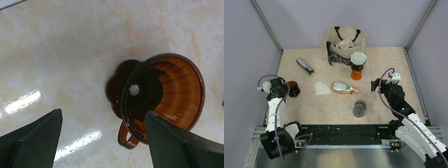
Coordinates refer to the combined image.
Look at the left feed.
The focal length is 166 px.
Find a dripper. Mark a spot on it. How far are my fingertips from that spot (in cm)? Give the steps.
Where the fingertips would meet: pixel (102, 114), depth ≈ 14.9 cm
Dripper: pixel (162, 95), depth ≈ 23.2 cm
Ahead = object depth − fingertip depth = 23.2 − 14.9 = 8.3 cm
Right of the fingertips ≈ 8.6 cm
Down from the fingertips ≈ -1.6 cm
Distance = √(ahead² + right² + down²) = √(8.3² + 8.6² + (-1.6)²) = 12.1 cm
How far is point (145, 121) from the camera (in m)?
0.14
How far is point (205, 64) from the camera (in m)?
0.28
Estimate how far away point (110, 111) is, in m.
0.26
